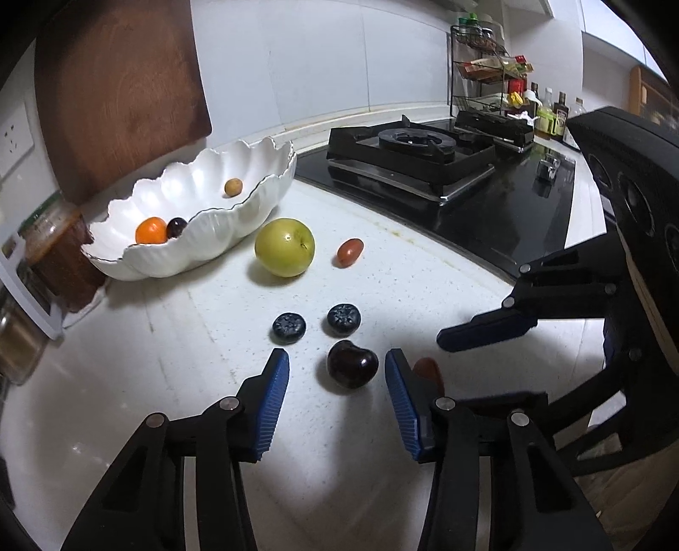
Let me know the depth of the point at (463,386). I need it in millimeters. The depth is 138 millimeters.
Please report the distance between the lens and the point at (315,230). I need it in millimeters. That's 261 millimeters.
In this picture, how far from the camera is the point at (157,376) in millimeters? Roughly 157 millimeters from the viewpoint.
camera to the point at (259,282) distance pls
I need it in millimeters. The depth is 217 millimeters.
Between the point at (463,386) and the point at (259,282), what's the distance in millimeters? Somewhere around 176 millimeters.
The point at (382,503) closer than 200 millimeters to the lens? Yes
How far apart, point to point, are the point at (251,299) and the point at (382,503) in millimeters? ~172 millimeters
